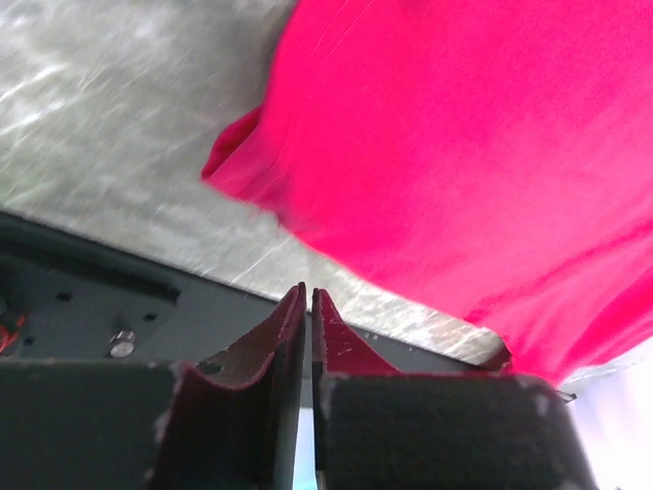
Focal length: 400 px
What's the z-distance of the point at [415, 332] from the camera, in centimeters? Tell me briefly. Depth: 32.5 cm.
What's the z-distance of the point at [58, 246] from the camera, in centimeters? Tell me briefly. Depth: 16.6 cm.
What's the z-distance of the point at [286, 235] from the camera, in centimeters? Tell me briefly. Depth: 19.8 cm.
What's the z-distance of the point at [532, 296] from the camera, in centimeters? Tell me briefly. Depth: 31.5 cm.
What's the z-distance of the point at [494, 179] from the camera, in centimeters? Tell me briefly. Depth: 20.2 cm.
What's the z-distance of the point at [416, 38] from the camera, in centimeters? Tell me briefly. Depth: 13.5 cm.
